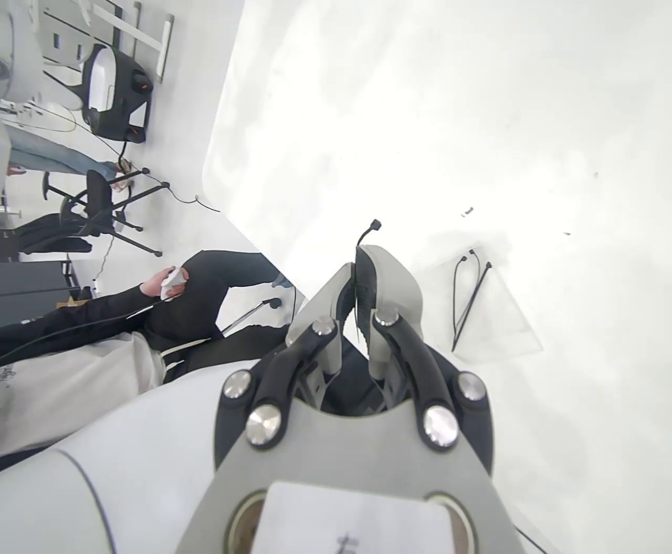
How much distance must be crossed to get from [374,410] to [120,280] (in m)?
3.613

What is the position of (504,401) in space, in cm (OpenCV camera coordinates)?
(13.7, 13.2, 21.7)

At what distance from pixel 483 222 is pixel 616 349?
0.136 m

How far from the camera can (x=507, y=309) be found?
21.3 cm

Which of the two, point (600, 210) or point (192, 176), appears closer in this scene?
point (600, 210)

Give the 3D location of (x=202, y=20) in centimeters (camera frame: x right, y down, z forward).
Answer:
(-107.6, -167.2, 163.5)

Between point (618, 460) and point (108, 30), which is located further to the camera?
point (108, 30)

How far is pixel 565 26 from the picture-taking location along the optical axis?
18.5 centimetres

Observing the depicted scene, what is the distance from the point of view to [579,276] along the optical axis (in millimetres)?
187

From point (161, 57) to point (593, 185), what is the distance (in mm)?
2872

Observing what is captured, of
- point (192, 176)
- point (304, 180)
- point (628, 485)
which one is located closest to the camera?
point (628, 485)

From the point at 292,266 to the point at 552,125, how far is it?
0.326m

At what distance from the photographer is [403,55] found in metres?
0.252

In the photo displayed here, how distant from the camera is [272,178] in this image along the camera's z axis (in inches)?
14.43

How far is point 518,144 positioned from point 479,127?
0.039m

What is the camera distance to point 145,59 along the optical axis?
2.050m

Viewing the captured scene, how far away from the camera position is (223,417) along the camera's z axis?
63 millimetres

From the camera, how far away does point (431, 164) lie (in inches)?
9.54

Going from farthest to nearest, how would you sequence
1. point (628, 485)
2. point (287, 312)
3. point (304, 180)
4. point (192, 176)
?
point (192, 176) > point (287, 312) > point (304, 180) > point (628, 485)

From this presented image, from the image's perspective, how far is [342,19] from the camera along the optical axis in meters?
0.288

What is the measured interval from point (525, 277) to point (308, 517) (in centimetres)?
22.8

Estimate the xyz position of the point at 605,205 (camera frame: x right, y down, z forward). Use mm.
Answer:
(190, -41, 178)

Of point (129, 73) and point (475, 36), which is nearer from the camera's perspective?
point (475, 36)
